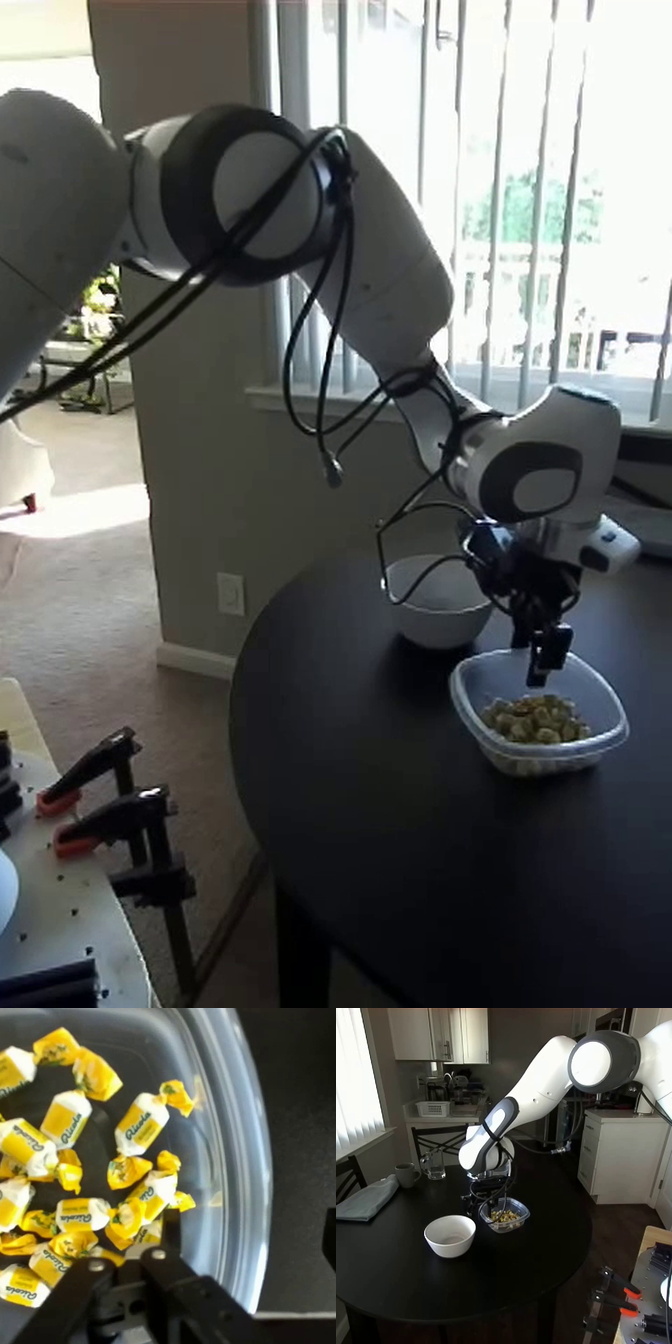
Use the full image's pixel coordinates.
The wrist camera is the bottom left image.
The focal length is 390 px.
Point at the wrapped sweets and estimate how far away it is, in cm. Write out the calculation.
Position in the image: (24, 1145)
Edges: (26, 1171), (47, 1138)
Size in the image = sqrt((47 - 26)^2 + (1171 - 1138)^2) = 39 px
Physical size ≈ 1.7 cm
Depth = focal length * physical size / size in the image = 390 * 1.7 / 39 = 17.0 cm
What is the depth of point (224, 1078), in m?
0.148
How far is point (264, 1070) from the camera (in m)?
0.177
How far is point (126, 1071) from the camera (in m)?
0.169
